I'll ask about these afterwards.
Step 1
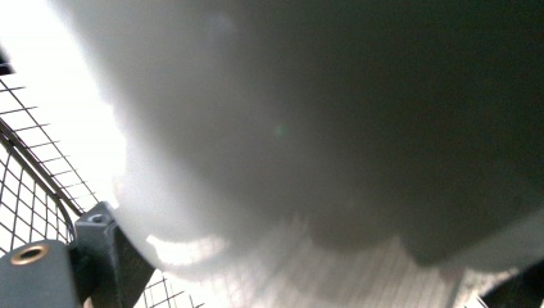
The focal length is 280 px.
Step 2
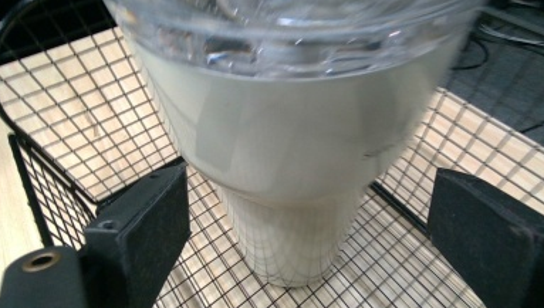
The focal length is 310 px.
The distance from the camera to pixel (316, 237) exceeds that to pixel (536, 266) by 83 mm.
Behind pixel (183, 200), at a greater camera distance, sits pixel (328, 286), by 121 mm.
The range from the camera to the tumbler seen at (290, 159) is 79 mm.
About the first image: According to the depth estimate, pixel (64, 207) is 199 mm from the camera.
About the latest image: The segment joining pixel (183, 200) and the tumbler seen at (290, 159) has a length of 37 mm.
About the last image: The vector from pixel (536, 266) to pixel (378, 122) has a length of 43 mm.
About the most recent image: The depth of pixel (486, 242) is 72 mm.
